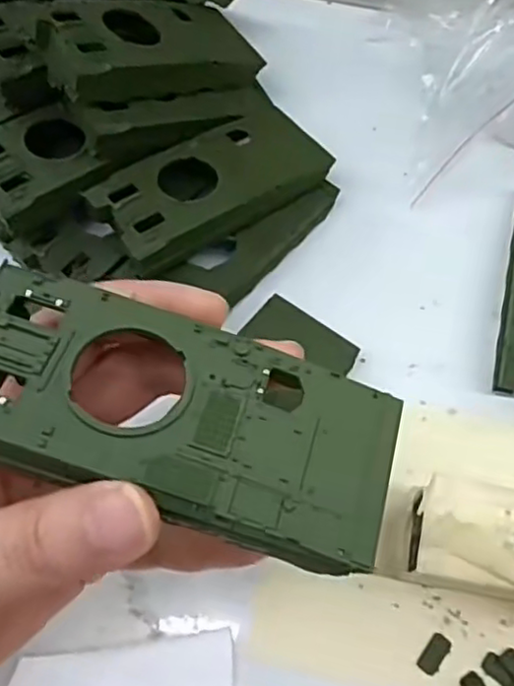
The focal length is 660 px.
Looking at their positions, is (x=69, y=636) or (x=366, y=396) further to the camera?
(x=69, y=636)

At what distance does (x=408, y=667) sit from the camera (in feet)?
0.792

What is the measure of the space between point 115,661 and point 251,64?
0.264m

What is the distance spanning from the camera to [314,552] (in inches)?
5.61

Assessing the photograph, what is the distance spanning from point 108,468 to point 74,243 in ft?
0.575

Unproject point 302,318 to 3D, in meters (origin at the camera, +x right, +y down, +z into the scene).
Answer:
(0.020, -0.010, 0.290)

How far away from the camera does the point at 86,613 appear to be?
250 mm

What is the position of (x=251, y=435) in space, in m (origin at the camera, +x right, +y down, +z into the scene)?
(-0.001, 0.021, 0.151)

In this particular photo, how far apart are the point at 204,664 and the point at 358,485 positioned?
13.0 centimetres

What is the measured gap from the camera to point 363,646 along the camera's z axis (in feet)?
0.803

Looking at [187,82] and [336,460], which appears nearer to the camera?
[336,460]

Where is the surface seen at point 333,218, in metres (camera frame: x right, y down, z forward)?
(0.036, -0.058, 0.313)

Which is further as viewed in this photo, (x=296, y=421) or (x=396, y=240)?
(x=396, y=240)

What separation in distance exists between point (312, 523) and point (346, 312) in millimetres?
161

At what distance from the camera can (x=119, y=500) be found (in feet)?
0.445

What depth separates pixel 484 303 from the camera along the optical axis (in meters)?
0.298

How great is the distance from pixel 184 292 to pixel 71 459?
0.171ft

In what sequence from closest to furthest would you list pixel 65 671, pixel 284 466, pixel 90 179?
pixel 284 466 → pixel 65 671 → pixel 90 179

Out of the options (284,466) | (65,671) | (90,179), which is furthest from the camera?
(90,179)

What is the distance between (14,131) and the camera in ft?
0.953

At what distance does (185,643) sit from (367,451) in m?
0.131

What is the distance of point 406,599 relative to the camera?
25.0cm

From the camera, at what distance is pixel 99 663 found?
23.1cm
